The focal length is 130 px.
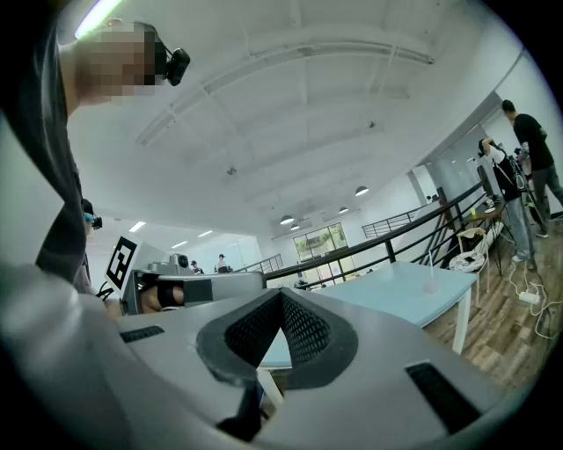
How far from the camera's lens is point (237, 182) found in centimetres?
403.2

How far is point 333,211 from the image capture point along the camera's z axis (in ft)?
23.31

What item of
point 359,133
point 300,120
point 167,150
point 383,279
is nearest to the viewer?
point 383,279

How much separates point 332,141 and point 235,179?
124.03 inches

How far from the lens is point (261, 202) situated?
5.55m

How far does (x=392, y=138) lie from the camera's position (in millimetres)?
3028

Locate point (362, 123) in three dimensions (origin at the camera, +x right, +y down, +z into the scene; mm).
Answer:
(2304, -2790, 2805)

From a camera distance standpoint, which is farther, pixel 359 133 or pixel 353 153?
pixel 353 153

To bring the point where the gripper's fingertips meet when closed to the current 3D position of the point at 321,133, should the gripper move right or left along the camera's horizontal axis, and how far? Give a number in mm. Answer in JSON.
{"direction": "right", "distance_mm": 1097}

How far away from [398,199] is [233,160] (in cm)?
587.7

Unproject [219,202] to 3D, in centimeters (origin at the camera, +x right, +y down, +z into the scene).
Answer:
(-195.5, -68.1, 404.1)

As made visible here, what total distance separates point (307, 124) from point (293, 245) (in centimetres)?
597.0

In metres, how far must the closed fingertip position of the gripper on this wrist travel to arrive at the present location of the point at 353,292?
1.08

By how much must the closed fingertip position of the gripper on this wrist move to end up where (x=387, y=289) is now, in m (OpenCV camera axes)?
(0.719, 0.385, 0.575)

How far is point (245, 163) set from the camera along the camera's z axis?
3388 mm

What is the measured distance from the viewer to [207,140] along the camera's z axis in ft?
7.29

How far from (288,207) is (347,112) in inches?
184.65

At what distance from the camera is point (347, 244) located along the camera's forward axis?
6996 mm

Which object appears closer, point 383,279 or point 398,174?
point 383,279

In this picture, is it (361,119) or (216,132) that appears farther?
(361,119)

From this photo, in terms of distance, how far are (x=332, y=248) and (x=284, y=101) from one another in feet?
22.79

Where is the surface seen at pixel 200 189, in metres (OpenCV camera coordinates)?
(-2.231, -0.958, 3.323)

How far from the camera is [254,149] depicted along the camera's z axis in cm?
302.0

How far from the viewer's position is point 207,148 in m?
2.40

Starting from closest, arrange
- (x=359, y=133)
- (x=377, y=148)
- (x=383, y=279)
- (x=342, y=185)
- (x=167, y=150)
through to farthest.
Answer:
(x=383, y=279), (x=167, y=150), (x=359, y=133), (x=377, y=148), (x=342, y=185)

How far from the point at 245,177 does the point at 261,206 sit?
1930 mm

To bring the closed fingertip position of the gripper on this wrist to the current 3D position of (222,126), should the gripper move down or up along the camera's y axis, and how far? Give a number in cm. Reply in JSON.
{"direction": "up", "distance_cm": 190.8}
